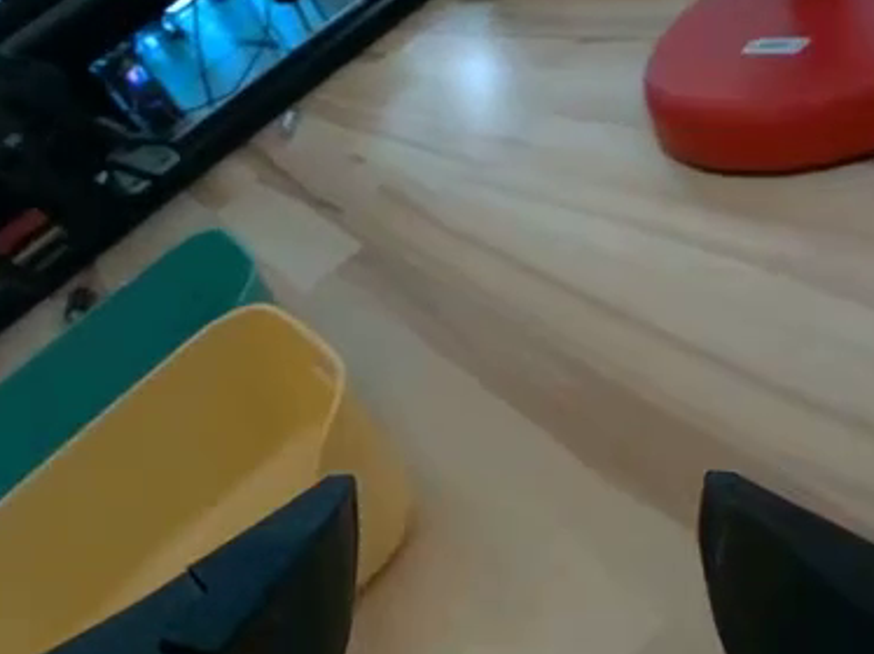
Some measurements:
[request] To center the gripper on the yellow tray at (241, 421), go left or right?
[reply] Left
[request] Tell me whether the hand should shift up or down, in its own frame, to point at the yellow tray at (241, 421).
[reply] Down
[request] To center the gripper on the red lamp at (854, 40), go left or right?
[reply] Right
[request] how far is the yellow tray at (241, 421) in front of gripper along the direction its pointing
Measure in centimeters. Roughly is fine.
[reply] Around 16 cm
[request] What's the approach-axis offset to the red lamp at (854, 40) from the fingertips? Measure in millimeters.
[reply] Around 192 mm
